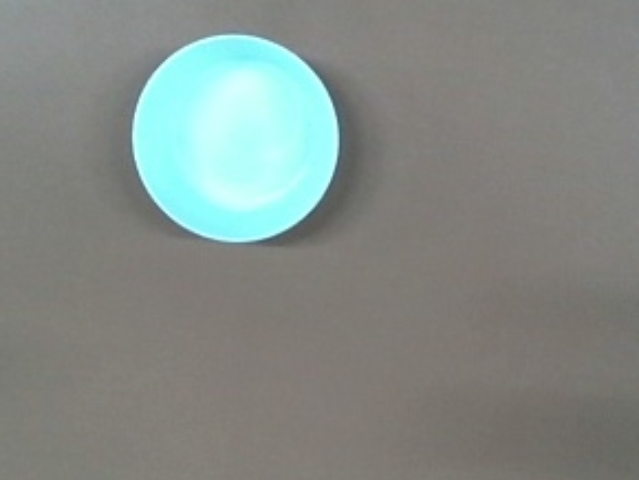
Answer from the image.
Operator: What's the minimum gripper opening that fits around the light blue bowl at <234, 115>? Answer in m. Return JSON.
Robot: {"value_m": 0.121}
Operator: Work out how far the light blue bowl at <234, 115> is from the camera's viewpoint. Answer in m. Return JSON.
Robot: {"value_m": 0.528}
